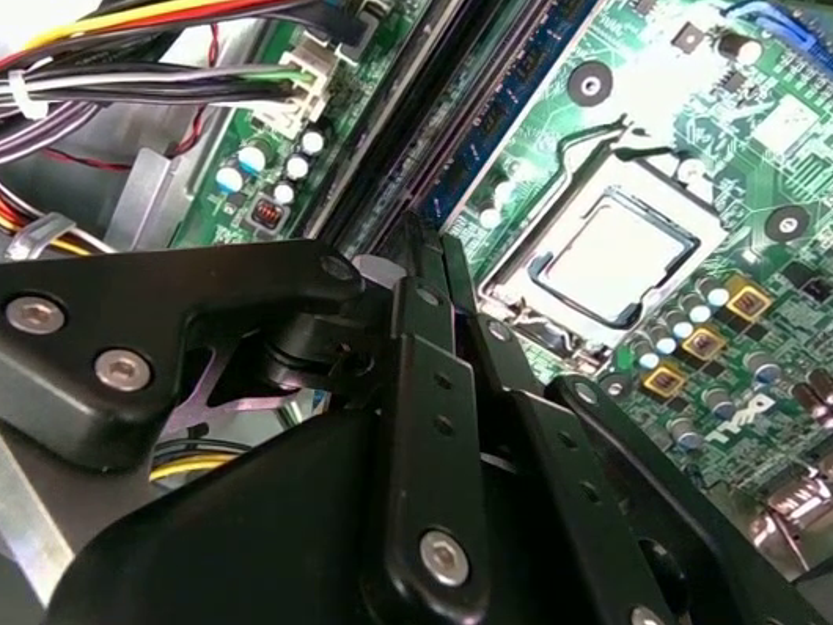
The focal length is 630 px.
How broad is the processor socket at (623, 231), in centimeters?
6.0 centimeters

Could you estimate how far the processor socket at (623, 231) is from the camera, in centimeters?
18.3 centimeters

